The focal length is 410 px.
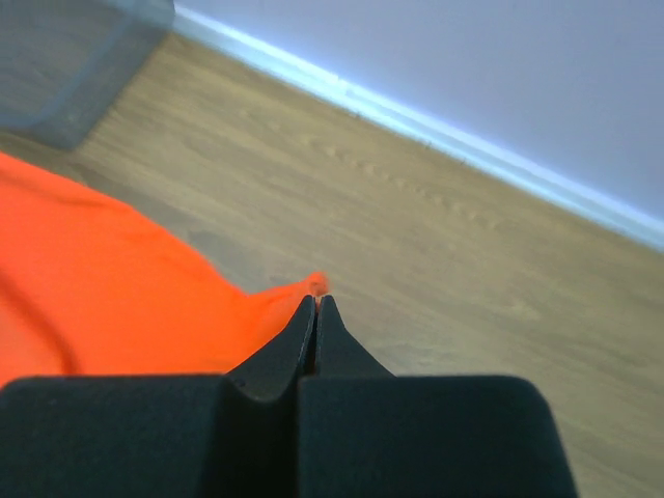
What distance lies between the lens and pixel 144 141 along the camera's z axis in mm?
503

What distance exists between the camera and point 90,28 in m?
0.572

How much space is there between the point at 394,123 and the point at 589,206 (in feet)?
0.815

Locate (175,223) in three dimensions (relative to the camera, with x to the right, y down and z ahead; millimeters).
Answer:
(-179, -32, 461)

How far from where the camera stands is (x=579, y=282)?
1.425ft

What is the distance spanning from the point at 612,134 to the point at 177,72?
522 mm

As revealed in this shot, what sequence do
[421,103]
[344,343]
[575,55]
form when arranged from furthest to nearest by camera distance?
[421,103] > [575,55] > [344,343]

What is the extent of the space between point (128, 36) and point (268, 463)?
0.582 metres

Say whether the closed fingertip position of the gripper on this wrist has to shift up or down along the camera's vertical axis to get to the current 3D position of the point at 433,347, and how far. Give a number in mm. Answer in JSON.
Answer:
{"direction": "down", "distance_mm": 76}

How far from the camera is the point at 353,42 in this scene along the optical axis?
48.4 cm

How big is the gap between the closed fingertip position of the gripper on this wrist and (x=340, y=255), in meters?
0.298

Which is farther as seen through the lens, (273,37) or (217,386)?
(273,37)

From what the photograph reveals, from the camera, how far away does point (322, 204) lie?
0.470 m

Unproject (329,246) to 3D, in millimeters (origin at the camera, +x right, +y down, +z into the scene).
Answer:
(-5, -6, 451)

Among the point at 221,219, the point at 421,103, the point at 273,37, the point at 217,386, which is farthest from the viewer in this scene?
the point at 273,37

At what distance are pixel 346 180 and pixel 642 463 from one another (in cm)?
40.2

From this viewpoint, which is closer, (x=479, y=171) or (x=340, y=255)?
(x=340, y=255)

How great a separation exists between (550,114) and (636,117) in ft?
0.246

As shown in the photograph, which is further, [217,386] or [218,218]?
[218,218]

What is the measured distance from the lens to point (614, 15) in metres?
0.324

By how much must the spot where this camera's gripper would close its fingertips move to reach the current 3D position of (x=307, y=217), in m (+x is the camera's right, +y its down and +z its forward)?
(-0.025, -0.058, 0.314)

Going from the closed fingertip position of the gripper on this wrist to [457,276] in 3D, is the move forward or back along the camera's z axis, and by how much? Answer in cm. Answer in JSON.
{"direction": "forward", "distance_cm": 28.8}

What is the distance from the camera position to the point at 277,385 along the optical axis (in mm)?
73

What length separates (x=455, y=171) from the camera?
48.5 cm

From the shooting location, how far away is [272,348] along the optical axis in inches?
3.80

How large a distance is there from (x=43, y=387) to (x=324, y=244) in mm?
418

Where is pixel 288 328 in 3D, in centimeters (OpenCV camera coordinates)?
(-1.2, 2.1, 11.1)
